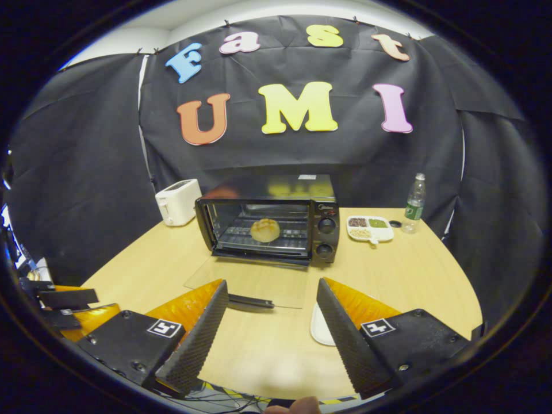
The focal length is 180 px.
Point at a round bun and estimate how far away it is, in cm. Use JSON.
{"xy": [265, 227], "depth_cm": 48.2}
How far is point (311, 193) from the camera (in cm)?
40.1
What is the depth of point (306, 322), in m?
0.286
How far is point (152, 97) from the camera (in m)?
0.734
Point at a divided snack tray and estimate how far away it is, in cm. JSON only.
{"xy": [368, 227], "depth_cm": 52.7}
